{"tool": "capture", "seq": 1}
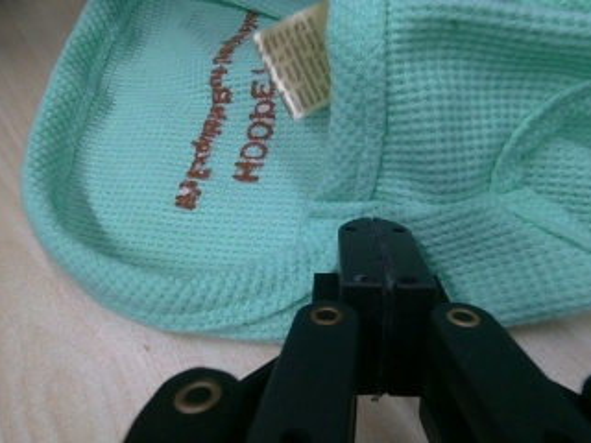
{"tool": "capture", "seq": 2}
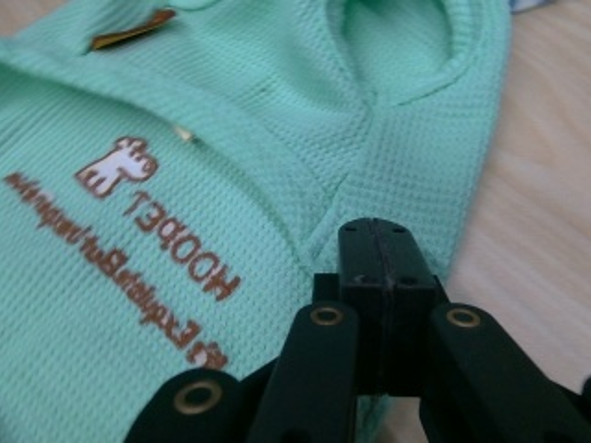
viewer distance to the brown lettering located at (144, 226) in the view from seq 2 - 11 centimeters
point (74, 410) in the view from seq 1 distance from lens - 11 centimeters
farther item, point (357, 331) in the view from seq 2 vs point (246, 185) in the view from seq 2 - point (246, 185) in the view from seq 2
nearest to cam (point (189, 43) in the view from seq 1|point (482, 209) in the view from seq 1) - point (482, 209) in the view from seq 1
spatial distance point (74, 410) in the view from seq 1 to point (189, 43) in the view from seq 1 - 14 centimeters
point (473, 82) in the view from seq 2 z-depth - 12 centimeters
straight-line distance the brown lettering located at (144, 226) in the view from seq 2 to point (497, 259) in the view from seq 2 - 10 centimeters
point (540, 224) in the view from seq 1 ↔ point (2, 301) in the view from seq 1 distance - 15 centimeters
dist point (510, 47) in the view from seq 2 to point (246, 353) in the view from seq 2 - 14 centimeters
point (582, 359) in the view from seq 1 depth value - 8 centimeters
